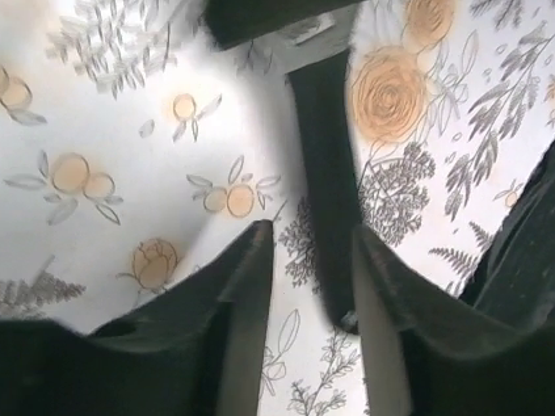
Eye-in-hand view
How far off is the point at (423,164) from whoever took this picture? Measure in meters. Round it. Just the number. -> 0.23
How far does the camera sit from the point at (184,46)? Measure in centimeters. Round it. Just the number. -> 17
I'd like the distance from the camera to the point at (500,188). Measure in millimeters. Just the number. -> 263
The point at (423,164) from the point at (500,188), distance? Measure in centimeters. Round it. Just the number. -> 6
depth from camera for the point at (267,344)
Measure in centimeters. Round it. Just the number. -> 23
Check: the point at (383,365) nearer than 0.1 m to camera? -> Yes
